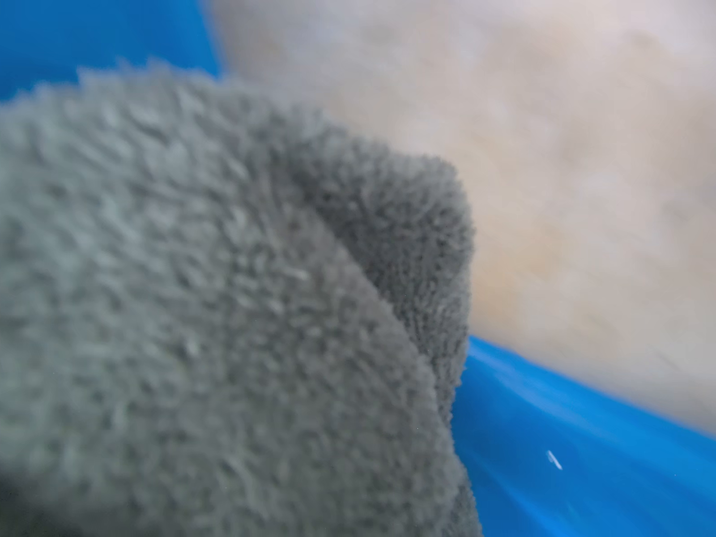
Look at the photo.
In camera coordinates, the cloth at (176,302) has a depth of 2.4 inches.
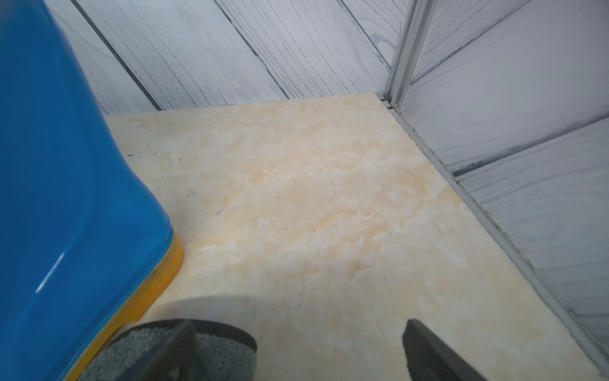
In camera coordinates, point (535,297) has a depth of 6.9 inches.
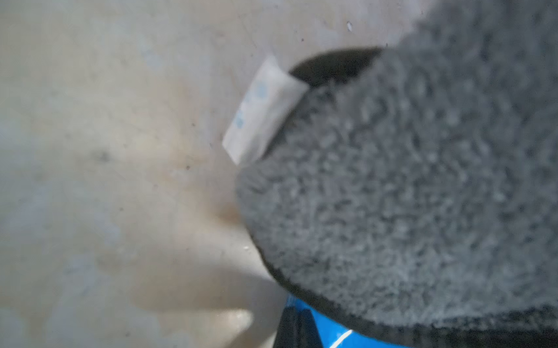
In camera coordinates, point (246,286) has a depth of 3.3 inches.
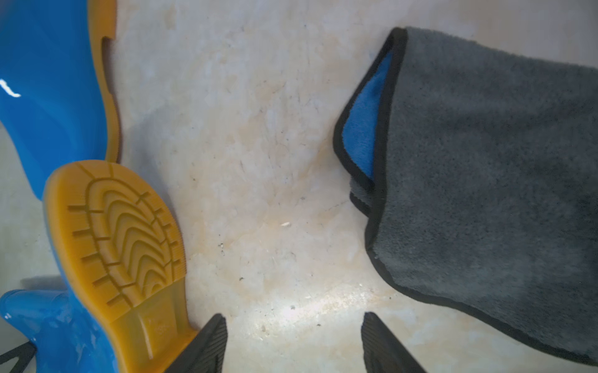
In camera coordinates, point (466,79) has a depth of 5.2 inches.
